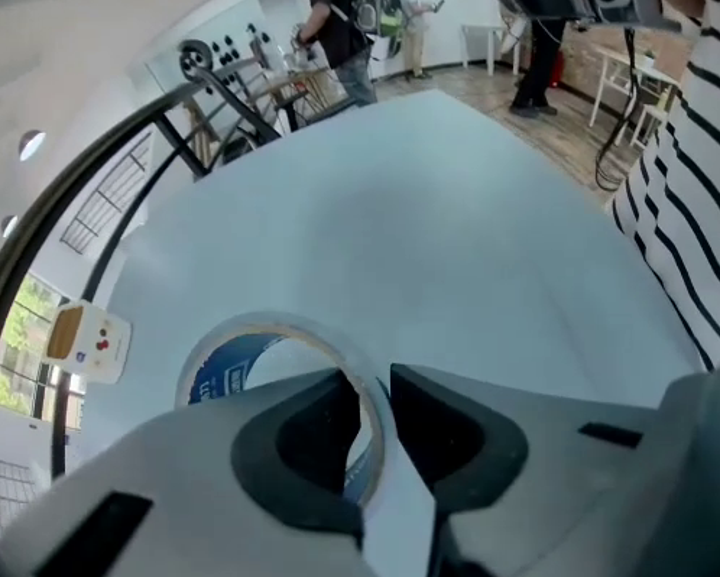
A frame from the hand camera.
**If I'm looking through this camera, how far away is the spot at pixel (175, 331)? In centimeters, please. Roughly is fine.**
23

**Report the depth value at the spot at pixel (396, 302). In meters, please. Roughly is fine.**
0.17

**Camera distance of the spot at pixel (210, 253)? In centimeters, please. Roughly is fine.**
27

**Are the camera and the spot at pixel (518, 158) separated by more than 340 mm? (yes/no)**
No.

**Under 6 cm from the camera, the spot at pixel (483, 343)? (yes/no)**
No.

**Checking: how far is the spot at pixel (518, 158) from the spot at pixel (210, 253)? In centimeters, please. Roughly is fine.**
42

